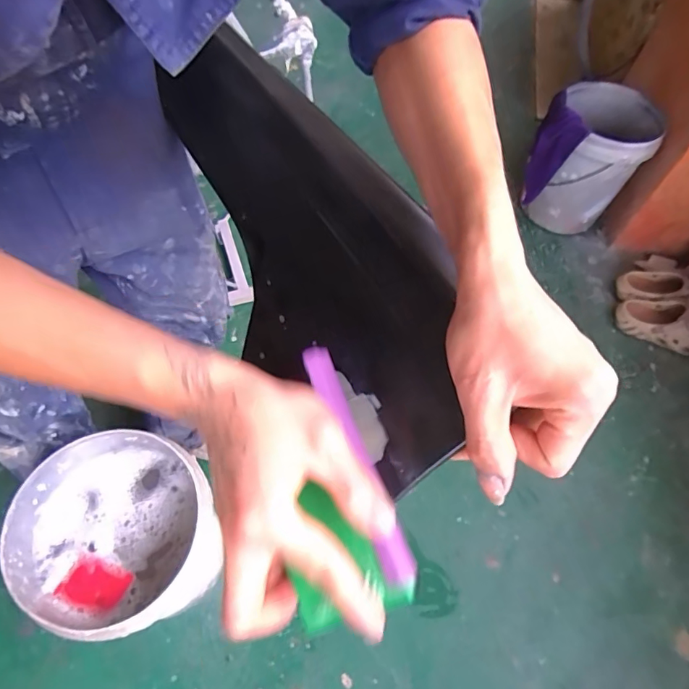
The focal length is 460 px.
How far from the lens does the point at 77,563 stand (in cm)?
72.7

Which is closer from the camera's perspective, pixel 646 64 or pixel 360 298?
pixel 360 298

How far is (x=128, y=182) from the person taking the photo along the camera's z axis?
517mm

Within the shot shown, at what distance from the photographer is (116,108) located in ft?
1.522

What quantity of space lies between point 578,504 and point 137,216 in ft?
3.447

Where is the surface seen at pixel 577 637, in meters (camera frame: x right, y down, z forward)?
(0.466, 0.586, 0.927)

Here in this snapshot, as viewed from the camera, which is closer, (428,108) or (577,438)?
(577,438)

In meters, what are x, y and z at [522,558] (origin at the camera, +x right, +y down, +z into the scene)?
(0.383, 0.461, 1.001)

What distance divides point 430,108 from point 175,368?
0.744ft

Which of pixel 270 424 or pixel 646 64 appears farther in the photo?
pixel 646 64

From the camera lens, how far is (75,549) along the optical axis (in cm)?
73.7

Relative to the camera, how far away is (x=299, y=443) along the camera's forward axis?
24.9cm

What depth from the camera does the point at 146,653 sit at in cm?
87.0

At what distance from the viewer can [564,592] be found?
96.2 cm

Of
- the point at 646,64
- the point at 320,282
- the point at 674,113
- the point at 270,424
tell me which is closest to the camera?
the point at 270,424

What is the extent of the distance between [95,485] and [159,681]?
39.3cm

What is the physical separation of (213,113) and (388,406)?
320 mm

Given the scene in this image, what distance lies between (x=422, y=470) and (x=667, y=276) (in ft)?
4.612

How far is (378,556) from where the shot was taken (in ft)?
0.855

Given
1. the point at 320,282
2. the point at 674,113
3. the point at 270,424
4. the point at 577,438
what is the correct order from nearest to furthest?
1. the point at 577,438
2. the point at 270,424
3. the point at 320,282
4. the point at 674,113

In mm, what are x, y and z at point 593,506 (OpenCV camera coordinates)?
(563, 365, 1048)

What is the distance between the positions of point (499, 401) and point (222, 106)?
0.359 meters

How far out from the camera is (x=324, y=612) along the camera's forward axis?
0.885 ft
